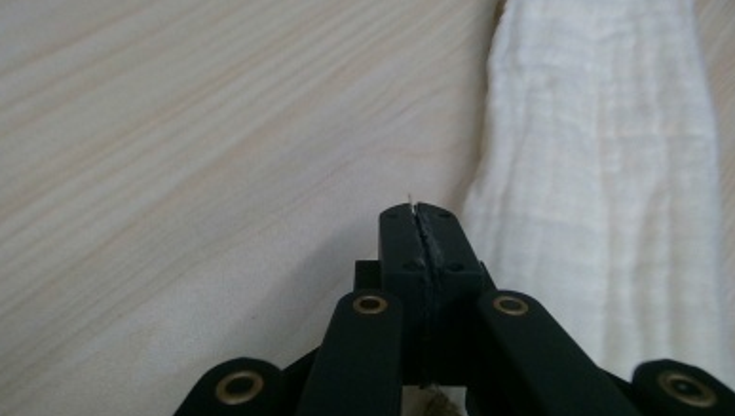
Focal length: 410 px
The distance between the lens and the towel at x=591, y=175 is 142 mm.
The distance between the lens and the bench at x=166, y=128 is 143 mm.
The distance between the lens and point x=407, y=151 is 143 mm.
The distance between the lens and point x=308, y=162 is 140 mm.
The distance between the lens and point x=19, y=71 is 150 mm.
